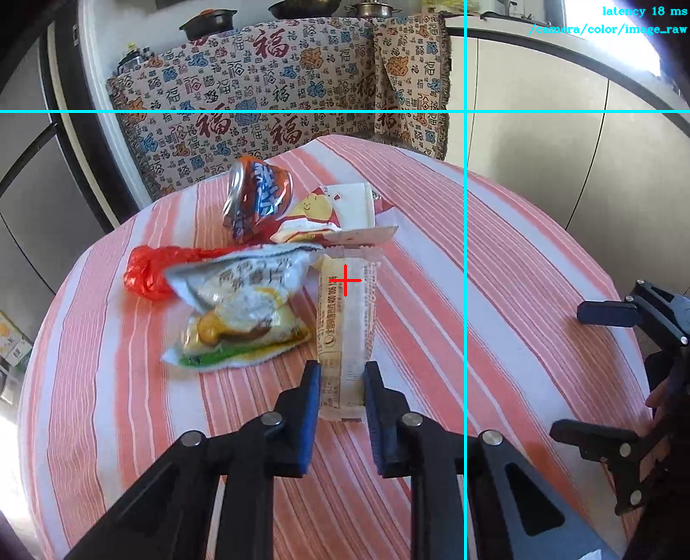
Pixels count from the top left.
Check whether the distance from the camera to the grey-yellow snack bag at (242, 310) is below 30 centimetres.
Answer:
yep
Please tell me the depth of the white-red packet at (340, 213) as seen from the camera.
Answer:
18.2 centimetres
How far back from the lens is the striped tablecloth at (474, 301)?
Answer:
15.6 centimetres
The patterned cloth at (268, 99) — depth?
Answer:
69.0 centimetres
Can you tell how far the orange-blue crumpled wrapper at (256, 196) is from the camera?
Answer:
19.1 centimetres
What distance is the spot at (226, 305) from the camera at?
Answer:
12.5 centimetres
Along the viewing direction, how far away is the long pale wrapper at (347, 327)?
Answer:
11.8 centimetres
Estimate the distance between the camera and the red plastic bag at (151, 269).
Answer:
15.9 centimetres
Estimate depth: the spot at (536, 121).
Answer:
44.6 centimetres
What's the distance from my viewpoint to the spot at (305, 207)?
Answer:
18.0 centimetres
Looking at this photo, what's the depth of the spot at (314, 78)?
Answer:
69.8 centimetres
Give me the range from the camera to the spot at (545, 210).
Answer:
57.6 centimetres
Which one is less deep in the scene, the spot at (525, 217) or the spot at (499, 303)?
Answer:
the spot at (499, 303)
